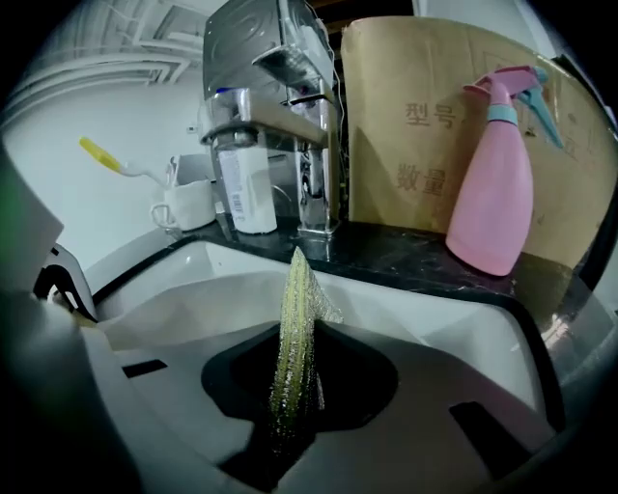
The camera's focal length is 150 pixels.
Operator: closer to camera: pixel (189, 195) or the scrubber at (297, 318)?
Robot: The scrubber at (297, 318)
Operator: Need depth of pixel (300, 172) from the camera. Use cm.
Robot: 15.2 cm
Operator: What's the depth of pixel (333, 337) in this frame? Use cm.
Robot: 7.7 cm
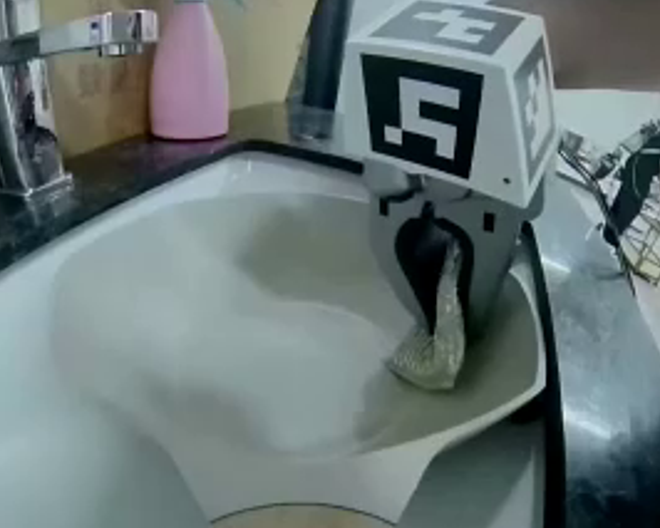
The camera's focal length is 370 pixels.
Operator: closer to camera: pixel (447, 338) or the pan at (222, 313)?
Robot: Pixel (447, 338)
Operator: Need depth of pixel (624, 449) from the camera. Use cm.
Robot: 12.8 cm
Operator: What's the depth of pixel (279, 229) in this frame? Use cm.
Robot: 35.1 cm
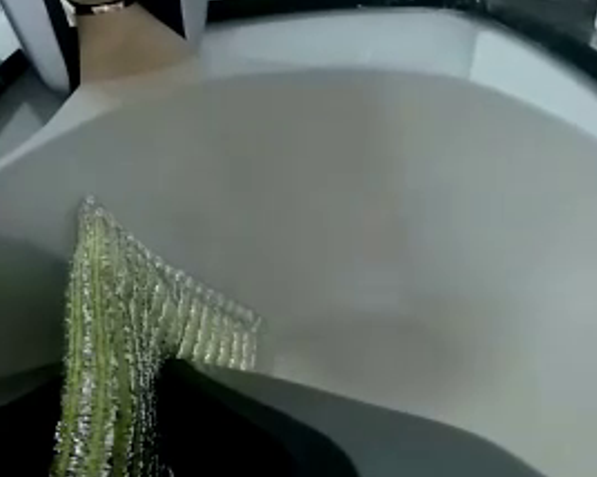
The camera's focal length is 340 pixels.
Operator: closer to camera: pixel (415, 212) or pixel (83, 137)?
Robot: Pixel (83, 137)
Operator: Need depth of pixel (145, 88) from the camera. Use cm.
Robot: 10.1 cm
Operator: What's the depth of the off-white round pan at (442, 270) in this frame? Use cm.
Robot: 16.4 cm
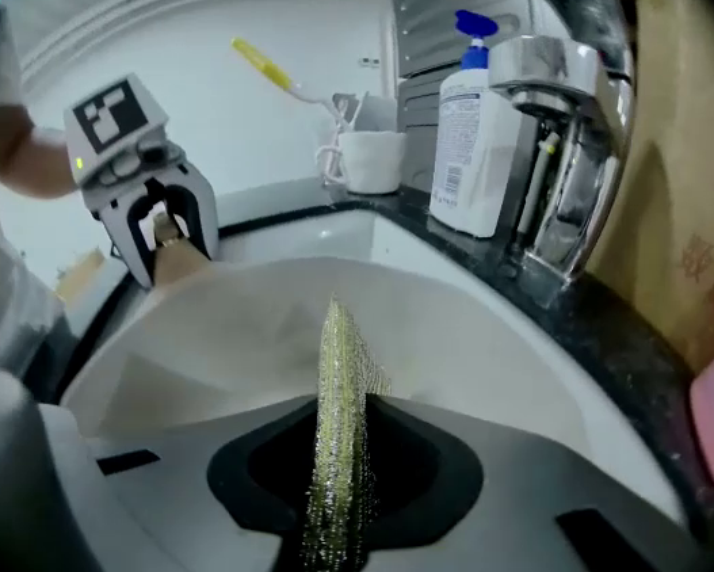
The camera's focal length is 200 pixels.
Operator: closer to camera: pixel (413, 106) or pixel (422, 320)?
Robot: Pixel (422, 320)
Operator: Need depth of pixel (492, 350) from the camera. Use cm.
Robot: 12.3 cm
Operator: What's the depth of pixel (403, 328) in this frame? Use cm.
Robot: 17.5 cm
